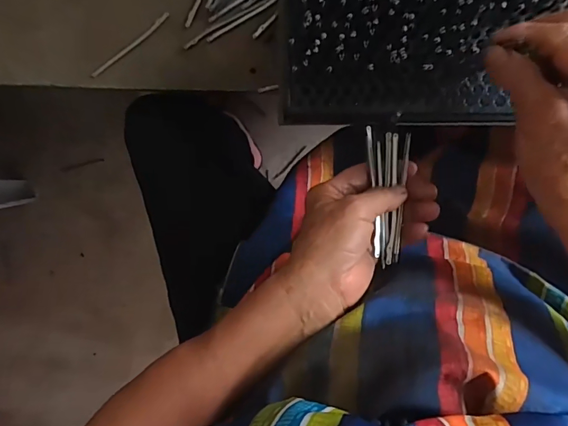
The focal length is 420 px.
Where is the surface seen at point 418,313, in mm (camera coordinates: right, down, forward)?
(95, 71, 293)

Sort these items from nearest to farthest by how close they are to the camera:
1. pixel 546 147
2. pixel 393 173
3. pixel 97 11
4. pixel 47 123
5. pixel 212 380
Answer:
1. pixel 546 147
2. pixel 212 380
3. pixel 393 173
4. pixel 97 11
5. pixel 47 123

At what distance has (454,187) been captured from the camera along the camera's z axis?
1.562 feet

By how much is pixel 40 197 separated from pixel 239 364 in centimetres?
93.0

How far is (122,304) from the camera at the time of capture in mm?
1076

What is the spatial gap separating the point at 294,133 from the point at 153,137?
48.4cm

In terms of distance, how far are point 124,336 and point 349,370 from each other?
0.95 m

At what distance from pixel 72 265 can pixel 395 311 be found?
0.96 meters

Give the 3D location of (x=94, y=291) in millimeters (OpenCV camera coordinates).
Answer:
(-470, 196, 1059)

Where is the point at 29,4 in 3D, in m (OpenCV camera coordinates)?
(-0.277, -0.227, 0.474)

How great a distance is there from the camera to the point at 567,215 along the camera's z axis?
0.893 feet

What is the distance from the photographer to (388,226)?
1.133ft

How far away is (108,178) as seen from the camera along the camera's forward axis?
105.4 cm

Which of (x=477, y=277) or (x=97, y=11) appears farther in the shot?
(x=97, y=11)

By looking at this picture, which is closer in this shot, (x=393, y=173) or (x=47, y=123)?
(x=393, y=173)

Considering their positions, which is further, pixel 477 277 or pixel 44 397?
pixel 44 397

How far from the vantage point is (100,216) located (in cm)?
105.8

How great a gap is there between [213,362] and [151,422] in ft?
0.19

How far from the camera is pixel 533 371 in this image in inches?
10.20

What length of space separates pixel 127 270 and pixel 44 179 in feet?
0.96

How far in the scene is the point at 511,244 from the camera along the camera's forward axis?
1.373 ft

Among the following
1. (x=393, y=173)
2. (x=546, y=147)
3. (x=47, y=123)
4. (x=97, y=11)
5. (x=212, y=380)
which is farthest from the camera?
(x=47, y=123)

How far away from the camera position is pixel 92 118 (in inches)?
39.91
